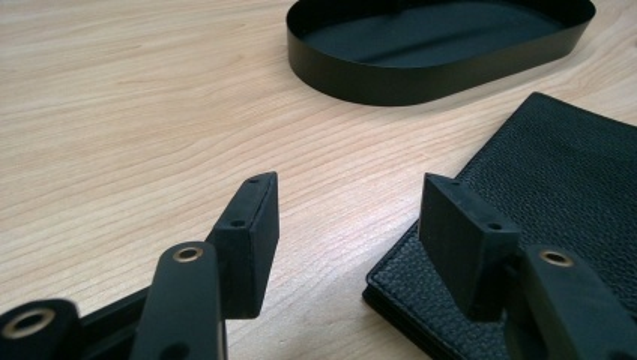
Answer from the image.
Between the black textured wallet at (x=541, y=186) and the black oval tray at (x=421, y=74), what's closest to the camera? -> The black textured wallet.
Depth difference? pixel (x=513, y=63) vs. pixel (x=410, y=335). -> 129 mm.
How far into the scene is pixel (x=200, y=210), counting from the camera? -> 167 mm.
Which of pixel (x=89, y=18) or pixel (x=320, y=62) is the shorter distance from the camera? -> Pixel (x=320, y=62).
